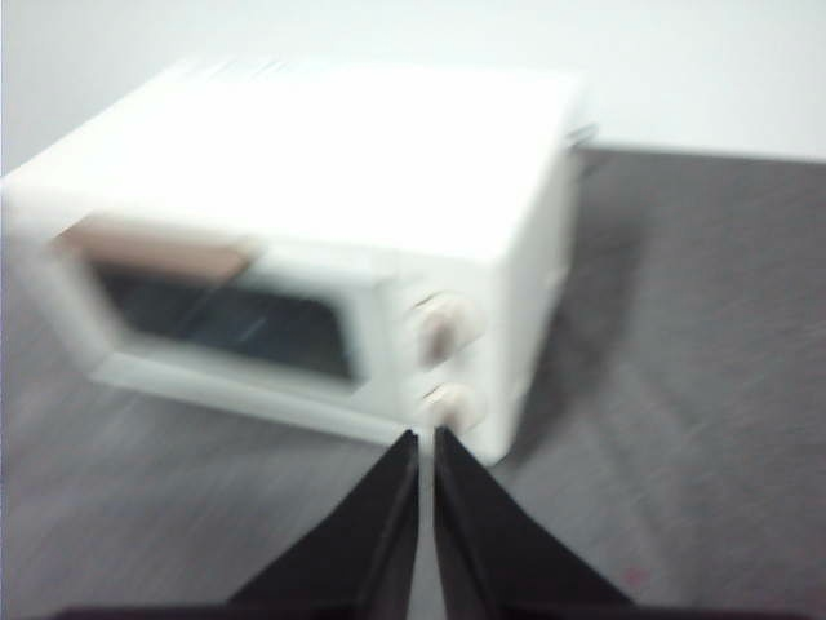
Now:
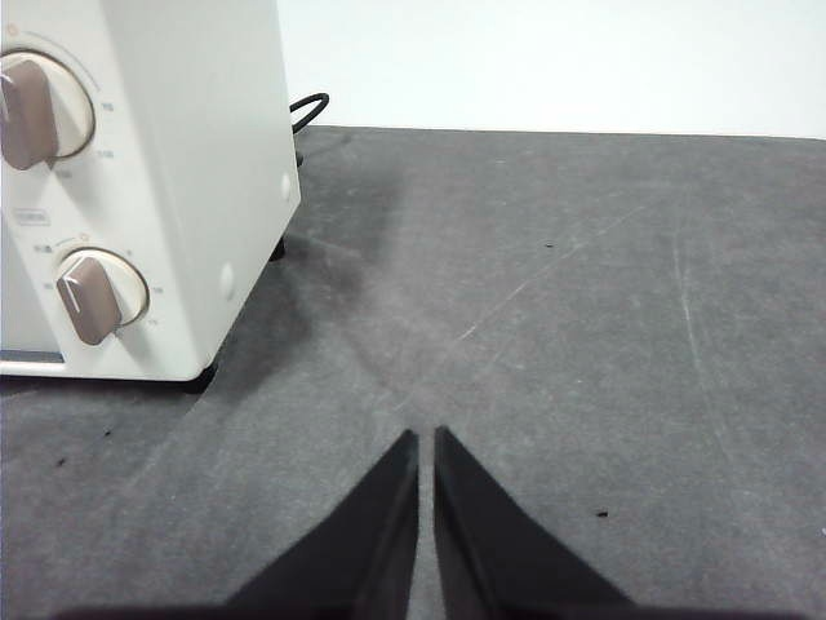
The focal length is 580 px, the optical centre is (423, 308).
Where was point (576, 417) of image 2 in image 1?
[784, 536]
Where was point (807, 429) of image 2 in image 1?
out of view
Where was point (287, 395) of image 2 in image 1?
[551, 469]
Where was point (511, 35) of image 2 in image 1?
[779, 70]
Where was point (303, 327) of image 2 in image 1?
[559, 402]
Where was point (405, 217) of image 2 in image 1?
[646, 280]
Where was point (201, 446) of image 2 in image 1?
hidden
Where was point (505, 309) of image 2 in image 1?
[734, 407]
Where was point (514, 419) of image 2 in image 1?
[731, 527]
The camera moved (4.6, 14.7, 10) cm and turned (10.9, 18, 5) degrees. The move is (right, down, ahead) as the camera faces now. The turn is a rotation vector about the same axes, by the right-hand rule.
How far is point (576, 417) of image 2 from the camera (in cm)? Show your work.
Match in image 1: (784, 536)
Lens distortion: small
Without the rotation = (784, 536) rotated by (-10.9, -18, -5) degrees = (607, 608)
Shift in y = 608 - 417 = 191 px
Pixels from centre = 608 - 308 = 300 px
Depth = (focal length × move down - pixels from centre × move ahead) / shift = (580 × 14.7 - 300 × 10) / 191 = (8526 - 3000) / 191 = 5526 / 191 = 28.9 cm
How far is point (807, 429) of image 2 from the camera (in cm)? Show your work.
Match in image 1: out of view, so can't triangulate
Depth by eye ≈ 28.4 cm
